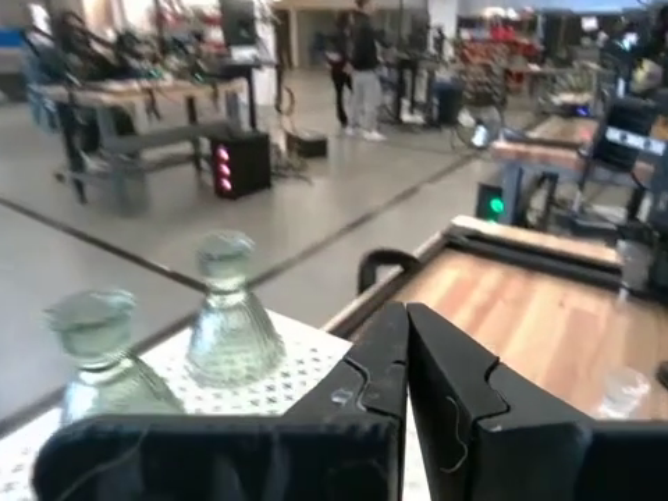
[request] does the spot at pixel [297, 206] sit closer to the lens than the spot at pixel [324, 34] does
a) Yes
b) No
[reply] a
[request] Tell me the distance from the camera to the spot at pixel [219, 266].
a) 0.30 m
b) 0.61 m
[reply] a
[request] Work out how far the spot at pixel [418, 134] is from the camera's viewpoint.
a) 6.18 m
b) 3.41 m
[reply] a
